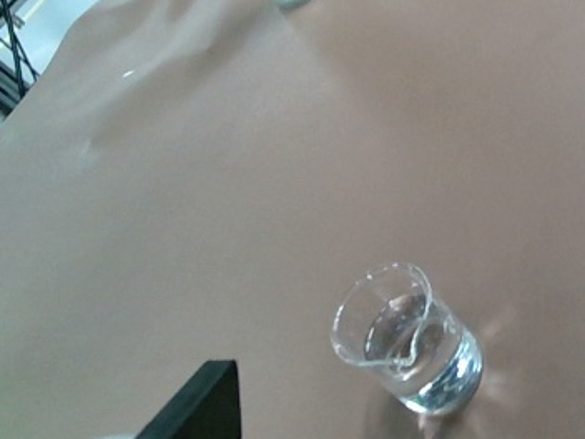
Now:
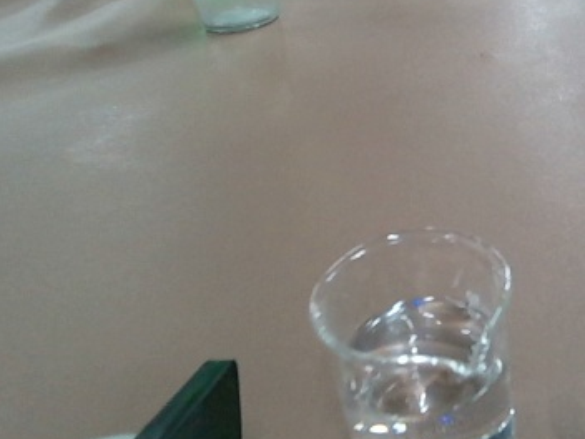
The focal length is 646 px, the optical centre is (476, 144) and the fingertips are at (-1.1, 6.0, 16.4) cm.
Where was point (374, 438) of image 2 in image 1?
[395, 381]
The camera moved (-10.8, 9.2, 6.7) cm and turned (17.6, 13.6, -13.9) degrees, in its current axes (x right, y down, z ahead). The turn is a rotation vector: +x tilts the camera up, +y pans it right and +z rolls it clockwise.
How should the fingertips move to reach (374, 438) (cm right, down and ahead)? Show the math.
Same point in image 1: (395, 381)
Lens distortion: small
Without the rotation = (395, 381) rotated by (-17.6, -13.6, 13.9) degrees = (99, 618)
Parallax in x = 99 - 374 = -275 px
Pixels from centre = 99 - 476 = -377 px
Depth = (focal length × move right - pixels from centre × move ahead) / parallax = (646 × (-10.8) - (-377) × 6.7) / (-275) = (-6976.8 - (-2525.9)) / (-275) = -4450.9 / (-275) = 16.2 cm
Right of the camera = (x - centre x) × depth / focal length = (374 - 476) × 16.2 / 646 = -2.6 cm
Down from the camera = (y - centre y) × depth / focal length = (438 - 144) × 16.2 / 646 = 7.4 cm
From the fingertips = (right, down, depth) - fingertips = (-2.6, 7.4, 16.2) - (-1.1, 6.0, 16.4) = (-1.5, 1.4, -0.2) cm
If I closed now, would that point be between the fingertips? maybe
